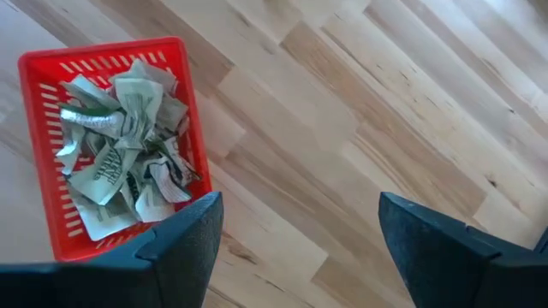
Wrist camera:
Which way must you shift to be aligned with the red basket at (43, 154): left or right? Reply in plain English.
Hmm, left.
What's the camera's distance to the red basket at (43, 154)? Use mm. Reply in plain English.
I'd estimate 194 millimetres.
